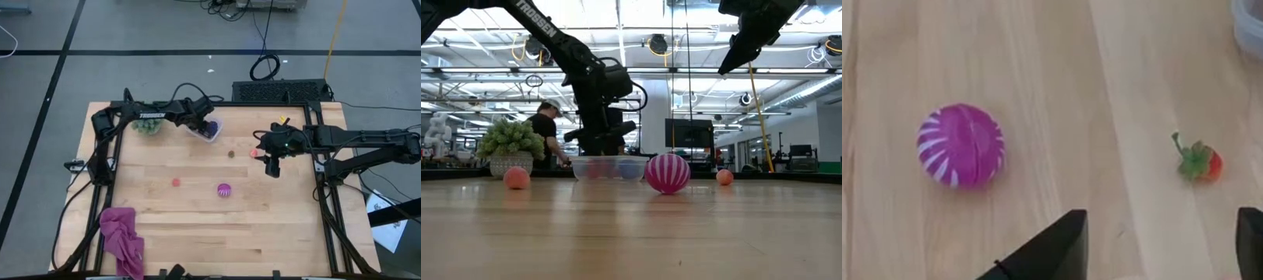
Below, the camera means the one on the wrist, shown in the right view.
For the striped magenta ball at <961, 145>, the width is 5.2 cm.
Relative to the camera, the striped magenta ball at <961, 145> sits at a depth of 27.6 cm.
